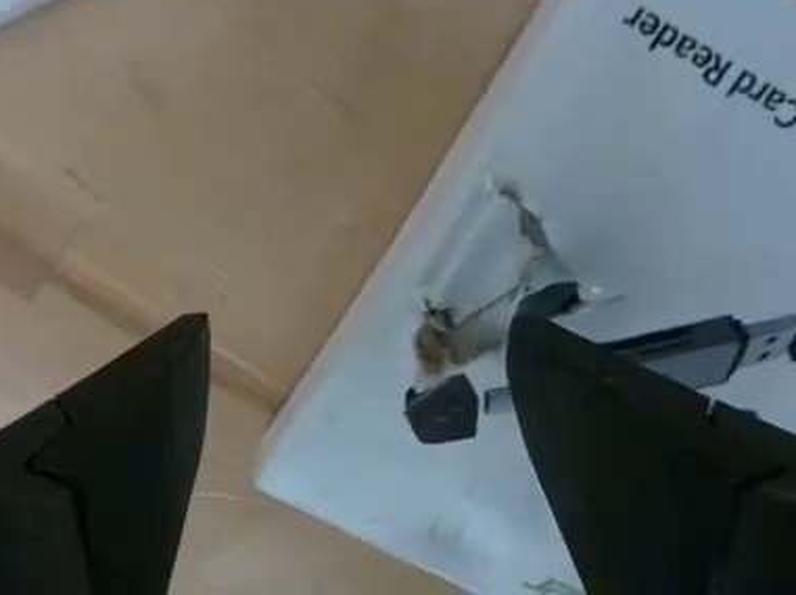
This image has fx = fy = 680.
### Does the ray from the fingers go within 40 millimetres of the white printed card seen at [713, 157]?
no

